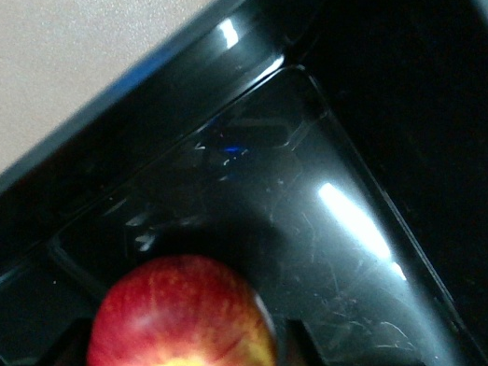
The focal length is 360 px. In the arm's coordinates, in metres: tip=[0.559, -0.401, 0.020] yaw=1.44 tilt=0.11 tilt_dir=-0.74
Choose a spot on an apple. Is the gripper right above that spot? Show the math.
Apple: at (181, 355)
Where the gripper would land: (189, 346)
Gap right in the image: about 0.003 m
Gap up in the image: about 0.022 m, after correcting for the viewing angle (in raw pixels, the point is below the landing spot)
Image right, in the arm's axes = (cos(yaw), sin(yaw)) = (cos(1.44), sin(1.44)) = (0.130, 0.991)
Image up, in the arm's axes = (-sin(yaw), cos(yaw)) = (-0.991, 0.130)
Move = gap right * image right + gap up * image up = 0.003 * (0.130, 0.991) + 0.022 * (-0.991, 0.130) = (-0.021, 0.006) m
Target = tip + move = (0.559, -0.401) + (-0.021, 0.006) = (0.538, -0.395) m
Distance to move = sqrt((-0.021)^2 + 0.006^2) = 0.022 m
Lined up (within 0.02 m)? 0.022 >= 0.02, so no
